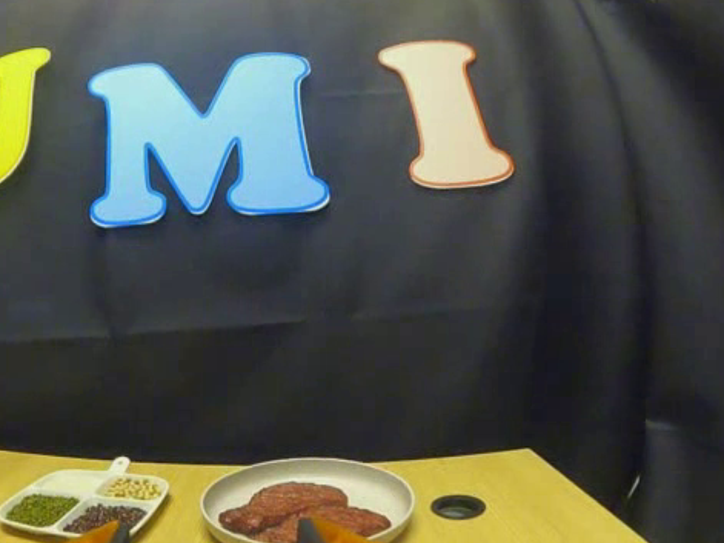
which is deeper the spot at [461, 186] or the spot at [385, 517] spot at [461, 186]
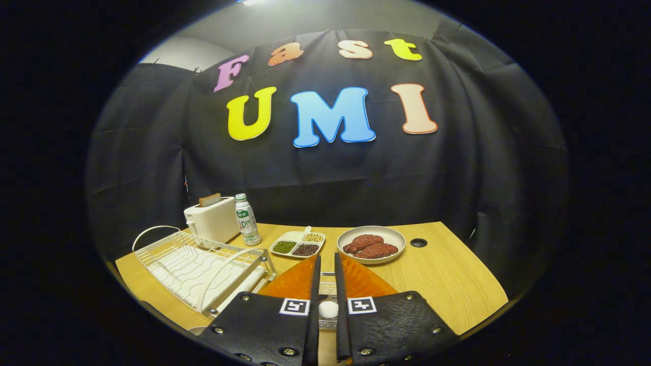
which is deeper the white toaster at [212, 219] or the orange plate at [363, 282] white toaster
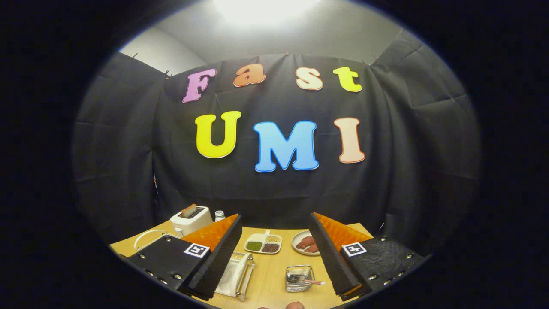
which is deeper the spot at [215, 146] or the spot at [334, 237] spot at [215, 146]
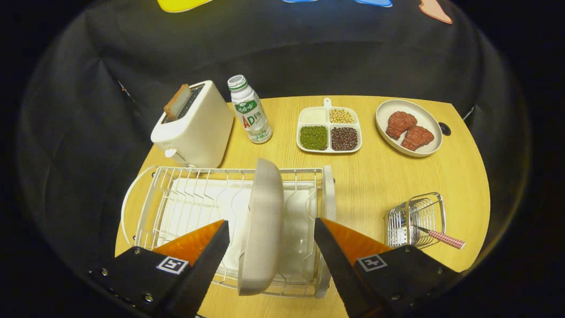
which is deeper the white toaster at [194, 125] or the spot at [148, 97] spot at [148, 97]
